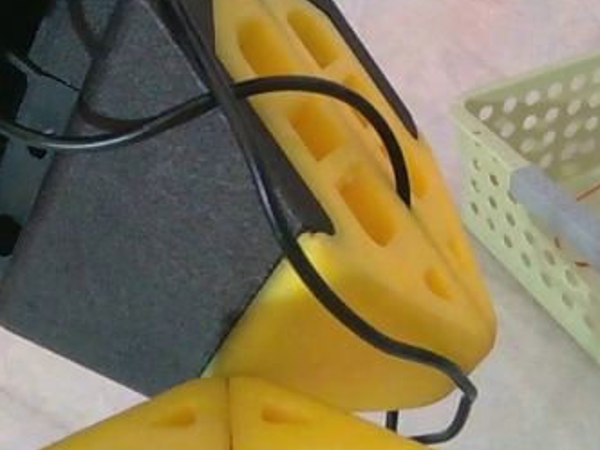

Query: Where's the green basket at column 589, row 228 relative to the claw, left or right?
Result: Right
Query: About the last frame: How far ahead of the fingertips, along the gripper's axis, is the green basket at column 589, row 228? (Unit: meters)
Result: Around 0.172 m
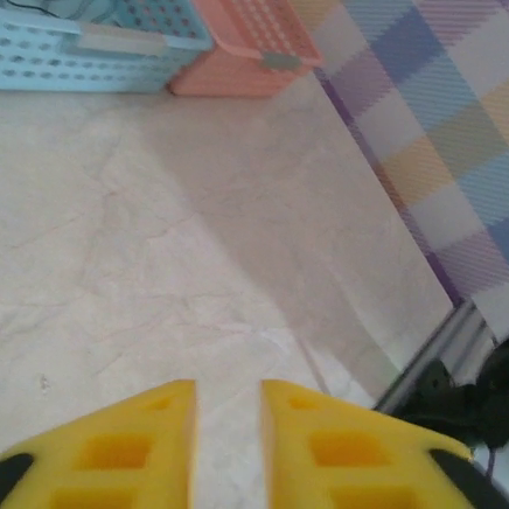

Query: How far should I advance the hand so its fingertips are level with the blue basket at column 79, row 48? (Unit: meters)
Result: Around 0.292 m
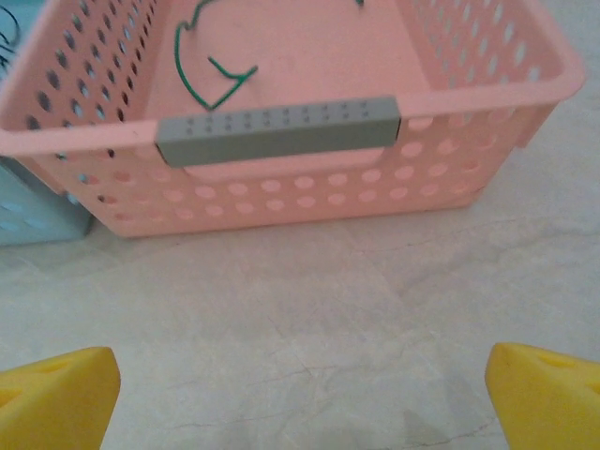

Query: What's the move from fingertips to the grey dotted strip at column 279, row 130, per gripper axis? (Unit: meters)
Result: Left 0.007 m / up 0.048 m / forward 0.051 m
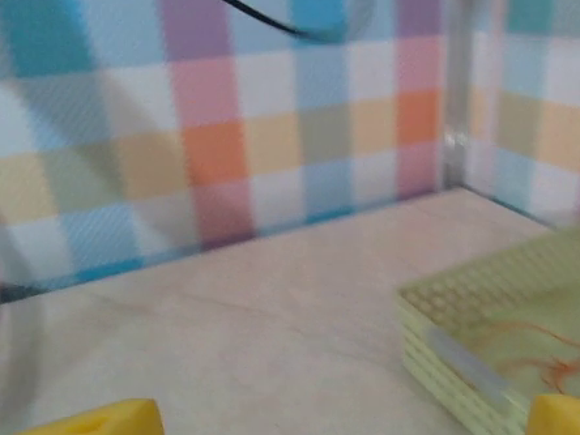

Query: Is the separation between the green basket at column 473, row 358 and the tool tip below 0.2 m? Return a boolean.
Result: False
